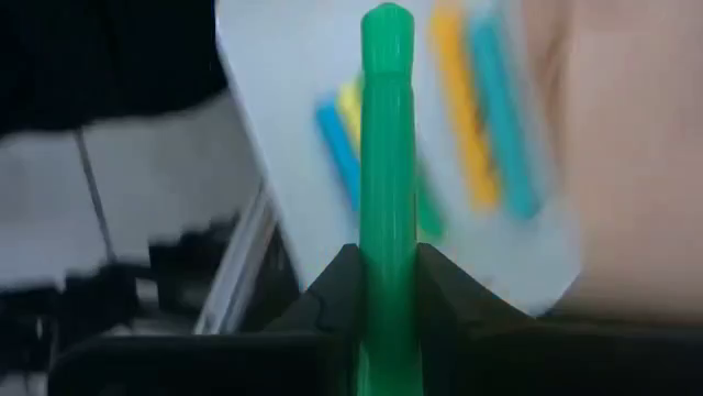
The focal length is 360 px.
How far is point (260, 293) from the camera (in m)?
0.262
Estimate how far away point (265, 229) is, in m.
0.267
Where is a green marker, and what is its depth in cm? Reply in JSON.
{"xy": [389, 370], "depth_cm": 8.7}
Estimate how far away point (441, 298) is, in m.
0.072
